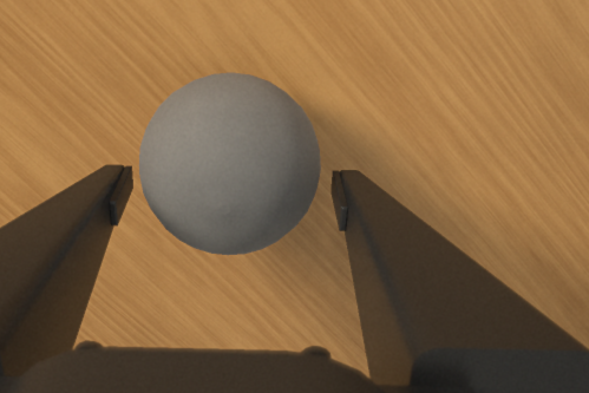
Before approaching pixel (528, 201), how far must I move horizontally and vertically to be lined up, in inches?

right 4.3 inches and down 1.0 inches

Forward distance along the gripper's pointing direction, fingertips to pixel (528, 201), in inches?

1.1 inches

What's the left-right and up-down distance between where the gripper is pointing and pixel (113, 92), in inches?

left 1.7 inches and up 0.7 inches

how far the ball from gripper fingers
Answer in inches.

1.2 inches

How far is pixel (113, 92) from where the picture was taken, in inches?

8.0 inches

